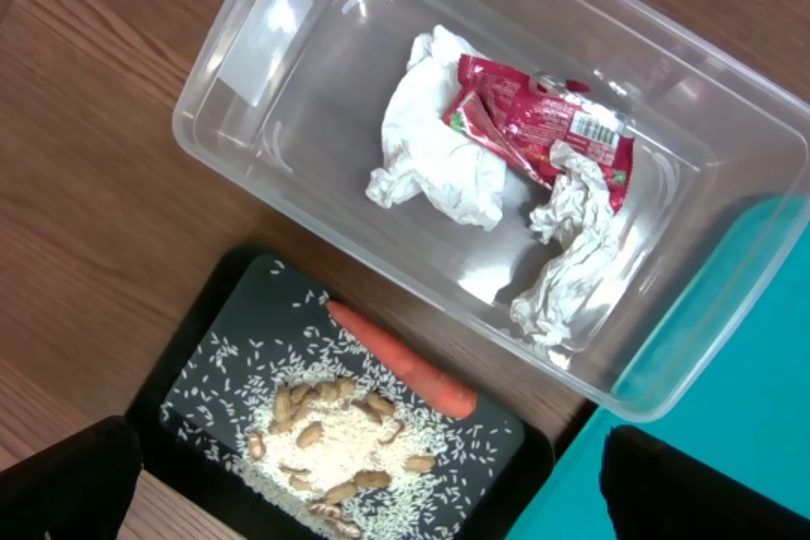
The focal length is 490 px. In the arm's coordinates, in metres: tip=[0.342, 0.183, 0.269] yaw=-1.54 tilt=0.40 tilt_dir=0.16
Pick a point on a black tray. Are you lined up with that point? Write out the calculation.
Black tray: at (258, 299)
Spot straight below the gripper: (390, 296)
Error right in the image ≈ -0.100 m
Error up in the image ≈ -0.004 m
Image right, in the arm's axes = (cos(yaw), sin(yaw)) = (cos(-1.54), sin(-1.54)) = (0.031, -1.000)
Image up, in the arm's axes = (-sin(yaw), cos(yaw)) = (1.000, 0.031)
Move = error right · image right + error up · image up = -0.100 · (0.031, -1.000) + (-0.004) · (1.000, 0.031) = (-0.007, 0.100) m
New position = tip + move = (0.342, 0.183) + (-0.007, 0.100) = (0.335, 0.283) m
Length of the move = √((-0.007)² + 0.100²) = 0.100 m
Lined up (within 0.02 m)? 0.100 ≥ 0.02, so no
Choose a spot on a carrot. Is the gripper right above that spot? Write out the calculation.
Carrot: at (441, 390)
Spot straight below the gripper: (390, 296)
Error right in the image ≈ 0.038 m
Error up in the image ≈ -0.063 m
Image right, in the arm's axes = (cos(yaw), sin(yaw)) = (cos(-1.54), sin(-1.54)) = (0.031, -1.000)
Image up, in the arm's axes = (-sin(yaw), cos(yaw)) = (1.000, 0.031)
Move = error right · image right + error up · image up = 0.038 · (0.031, -1.000) + (-0.063) · (1.000, 0.031) = (-0.062, -0.040) m
New position = tip + move = (0.342, 0.183) + (-0.062, -0.040) = (0.280, 0.143) m
Length of the move = √((-0.062)² + (-0.040)²) = 0.074 m
Lined up (within 0.02 m)? 0.074 ≥ 0.02, so no
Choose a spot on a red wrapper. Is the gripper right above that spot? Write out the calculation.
Red wrapper: at (518, 113)
Spot straight below the gripper: (390, 296)
Error right in the image ≈ 0.080 m
Error up in the image ≈ 0.124 m
Image right, in the arm's axes = (cos(yaw), sin(yaw)) = (cos(-1.54), sin(-1.54)) = (0.031, -1.000)
Image up, in the arm's axes = (-sin(yaw), cos(yaw)) = (1.000, 0.031)
Move = error right · image right + error up · image up = 0.080 · (0.031, -1.000) + 0.124 · (1.000, 0.031) = (0.126, -0.076) m
New position = tip + move = (0.342, 0.183) + (0.126, -0.076) = (0.468, 0.107) m
Length of the move = √(0.126² + (-0.076)²) = 0.147 m
Lined up (within 0.02 m)? 0.147 ≥ 0.02, so no
